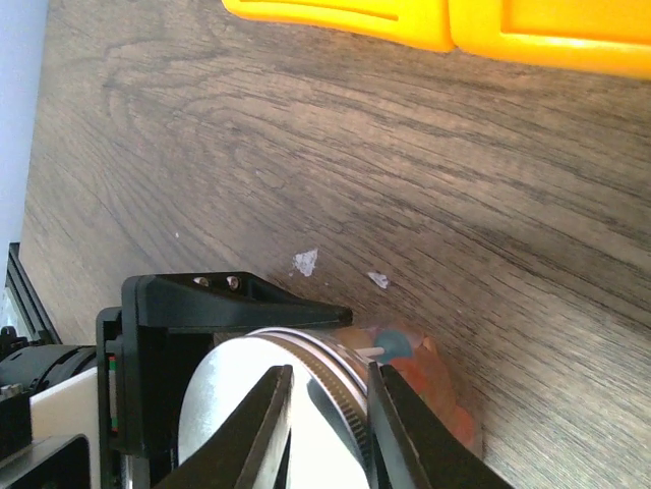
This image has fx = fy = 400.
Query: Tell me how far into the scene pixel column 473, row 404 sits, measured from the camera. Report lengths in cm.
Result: 14.1
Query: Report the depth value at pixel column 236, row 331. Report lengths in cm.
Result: 15.1
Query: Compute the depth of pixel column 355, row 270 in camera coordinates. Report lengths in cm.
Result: 17.5
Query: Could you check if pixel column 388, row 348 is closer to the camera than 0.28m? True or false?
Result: true
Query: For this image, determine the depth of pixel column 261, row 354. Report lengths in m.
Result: 0.111
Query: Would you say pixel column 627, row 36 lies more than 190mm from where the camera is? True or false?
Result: false
